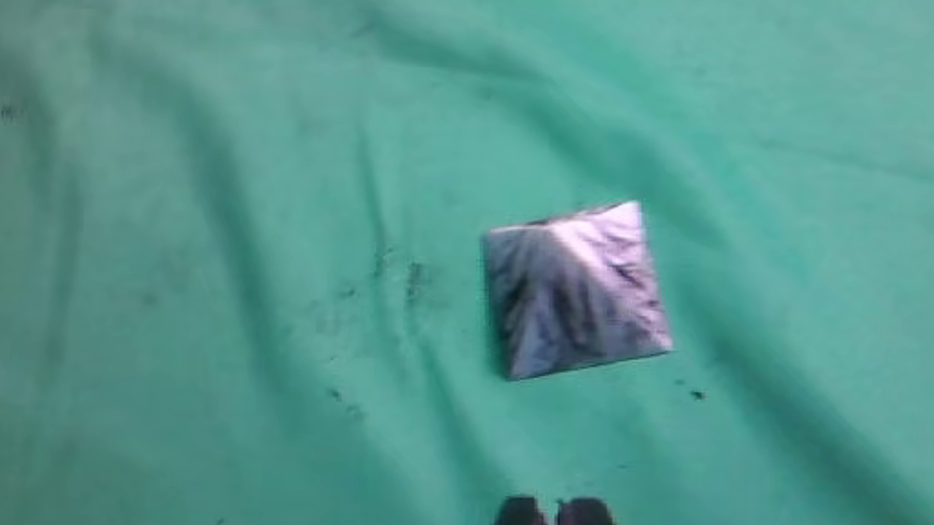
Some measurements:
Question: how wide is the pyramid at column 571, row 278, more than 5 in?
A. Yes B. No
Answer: B

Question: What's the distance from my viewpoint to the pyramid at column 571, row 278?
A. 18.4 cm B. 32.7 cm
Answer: B

